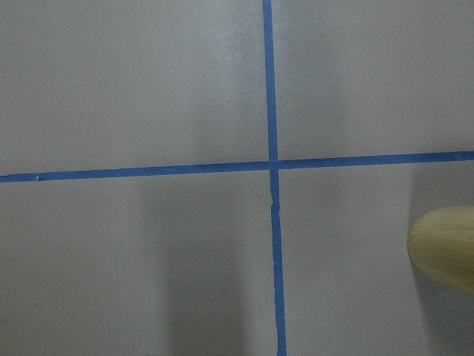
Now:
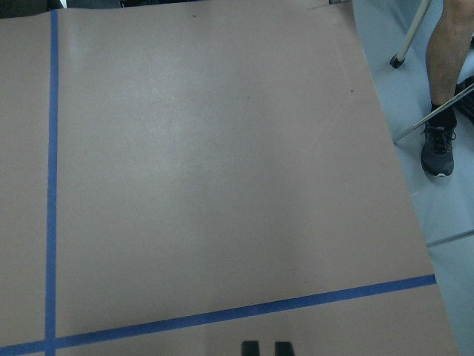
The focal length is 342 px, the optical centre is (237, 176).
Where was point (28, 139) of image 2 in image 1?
out of view
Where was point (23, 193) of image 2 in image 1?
[244, 35]
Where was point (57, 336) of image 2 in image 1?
[280, 159]
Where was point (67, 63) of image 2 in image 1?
out of view
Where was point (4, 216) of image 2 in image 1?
[229, 55]
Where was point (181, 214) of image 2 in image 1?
[392, 64]
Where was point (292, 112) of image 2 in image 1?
out of view
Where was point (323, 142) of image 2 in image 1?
out of view
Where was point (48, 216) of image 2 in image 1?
[268, 58]
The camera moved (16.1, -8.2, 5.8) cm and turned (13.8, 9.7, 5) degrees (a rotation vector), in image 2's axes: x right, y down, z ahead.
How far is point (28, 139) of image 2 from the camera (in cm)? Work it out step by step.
In image 1: out of view, so can't triangulate
Depth by eye ≈ 39.4 cm
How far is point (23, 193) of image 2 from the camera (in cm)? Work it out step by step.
In image 1: (244, 35)
Lens distortion: small
Without the rotation = (244, 35) rotated by (-13.8, -9.7, -5) degrees = (179, 126)
Shift in x = 179 − 23 = 156 px
Pixels from centre = 179 − 237 = -58 px
Depth = (focal length × move right − pixels from centre × move ahead) / shift = (342 × 16.1 − (-58) × 5.8) / 156 = (5506.2 − (-336.4)) / 156 = 5842.6 / 156 = 37.5 cm
